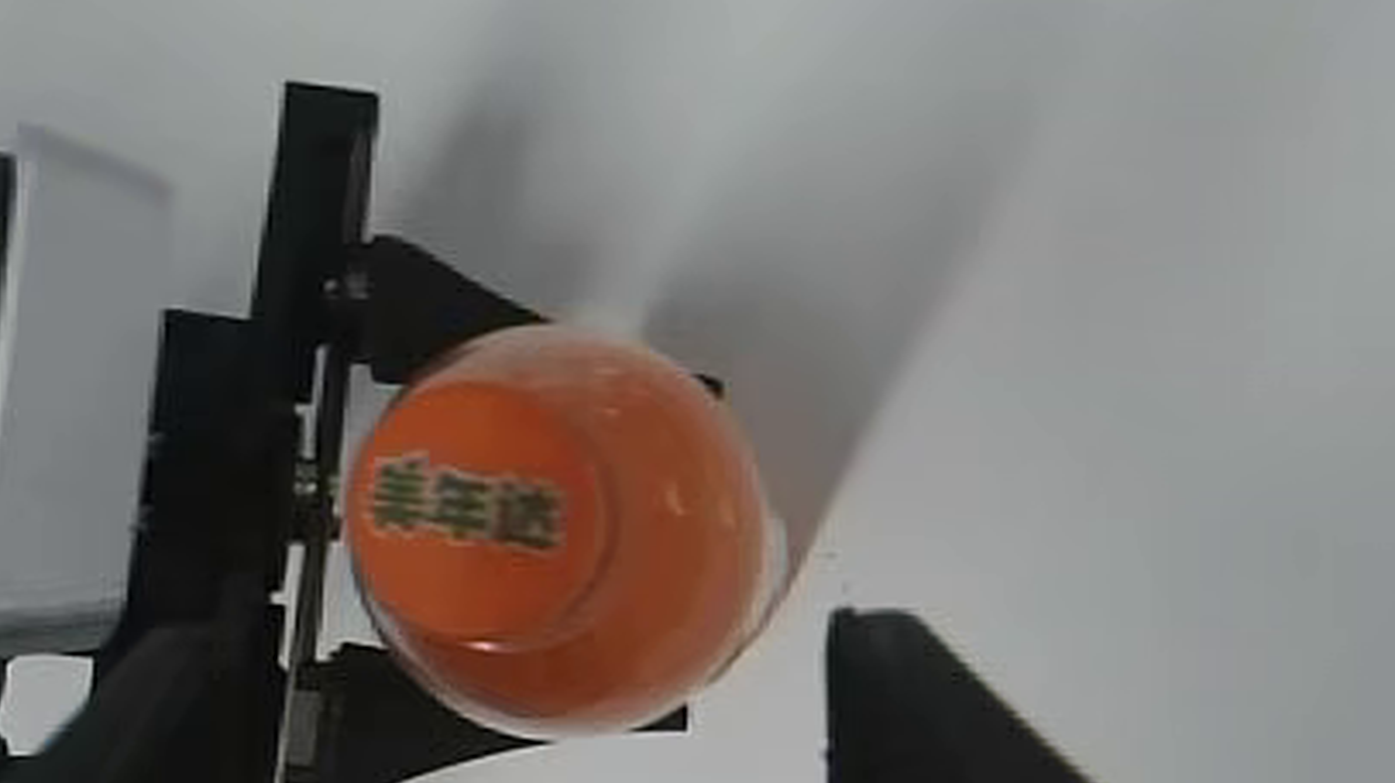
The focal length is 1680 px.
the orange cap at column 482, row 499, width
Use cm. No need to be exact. ~3cm.
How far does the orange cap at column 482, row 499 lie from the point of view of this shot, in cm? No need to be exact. ~19cm.
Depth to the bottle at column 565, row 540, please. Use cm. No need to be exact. ~19cm.
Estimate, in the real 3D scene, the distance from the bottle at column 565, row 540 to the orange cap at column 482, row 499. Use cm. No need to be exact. ~1cm.
